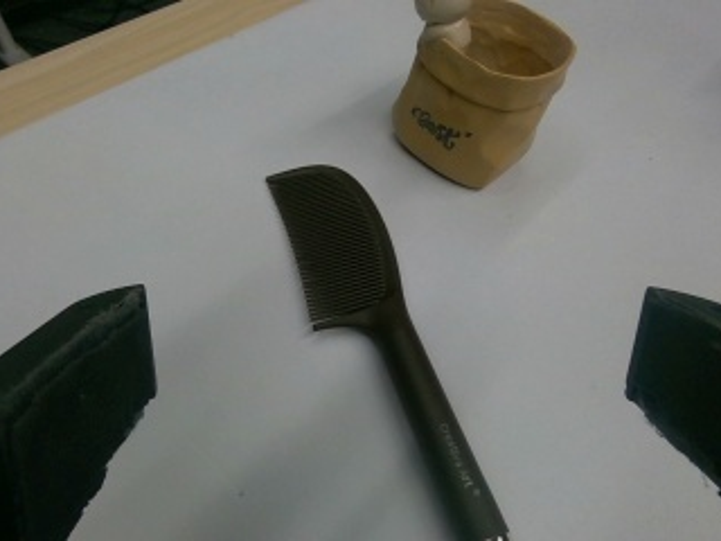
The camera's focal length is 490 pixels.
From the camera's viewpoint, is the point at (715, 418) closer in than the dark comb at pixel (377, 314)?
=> Yes
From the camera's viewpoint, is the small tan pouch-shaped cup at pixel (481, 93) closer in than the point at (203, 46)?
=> Yes
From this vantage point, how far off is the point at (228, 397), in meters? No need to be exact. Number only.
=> 0.21
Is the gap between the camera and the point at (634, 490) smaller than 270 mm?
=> Yes
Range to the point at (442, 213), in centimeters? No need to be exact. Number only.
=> 28
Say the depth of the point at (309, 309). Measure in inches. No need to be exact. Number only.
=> 9
